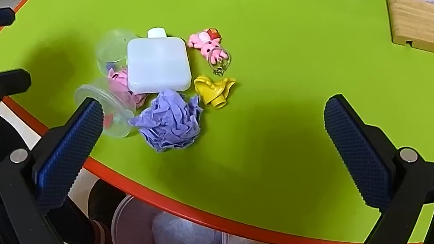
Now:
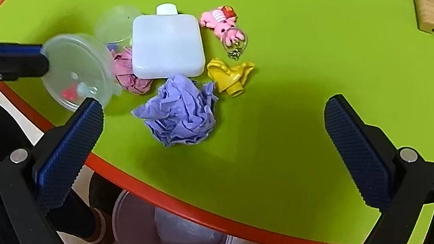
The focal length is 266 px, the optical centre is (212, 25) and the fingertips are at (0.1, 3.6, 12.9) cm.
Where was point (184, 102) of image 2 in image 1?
[173, 113]
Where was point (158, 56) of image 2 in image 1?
[151, 74]
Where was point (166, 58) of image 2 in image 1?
[158, 76]
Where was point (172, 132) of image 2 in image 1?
[163, 139]
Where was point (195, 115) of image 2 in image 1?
[182, 124]
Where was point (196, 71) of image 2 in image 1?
[183, 86]
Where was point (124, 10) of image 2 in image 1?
[120, 32]
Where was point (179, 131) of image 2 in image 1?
[169, 137]
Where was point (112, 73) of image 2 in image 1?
[110, 91]
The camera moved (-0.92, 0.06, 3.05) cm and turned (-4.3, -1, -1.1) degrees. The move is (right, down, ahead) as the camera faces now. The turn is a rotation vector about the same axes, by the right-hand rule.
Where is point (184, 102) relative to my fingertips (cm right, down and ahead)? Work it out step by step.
Match in image 1: (173, 113)
Lens distortion: too large to triangulate
Depth by eye ≈ 17.5 cm
Right of the camera ≈ -1.9 cm
Down from the camera ≈ 5.3 cm
From the fingertips = (right, down, depth) - fingertips = (-1.9, 5.3, 17.5) - (0.1, 3.6, 12.9) = (-2.0, 1.7, 4.6) cm
Between the fingers? no
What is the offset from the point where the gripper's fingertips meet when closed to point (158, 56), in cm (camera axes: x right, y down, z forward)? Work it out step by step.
Match in image 1: (151, 74)
Lens distortion: small
Without the rotation = (151, 74) rotated by (4.3, 1, 1.1) degrees = (156, 52)
Shift in y = 52 - 56 = -4 px, too small to triangulate
Depth by eye ≈ 19.6 cm
Right of the camera = (x - centre x) · depth / focal length = (158 - 212) · 19.6 / 266 = -4.0 cm
Down from the camera = (y - centre y) · depth / focal length = (56 - 25) · 19.6 / 266 = 2.3 cm
From the fingertips = (right, down, depth) - fingertips = (-4.0, 2.3, 19.6) - (0.1, 3.6, 12.9) = (-4.1, -1.3, 6.7) cm
Between the fingers? no
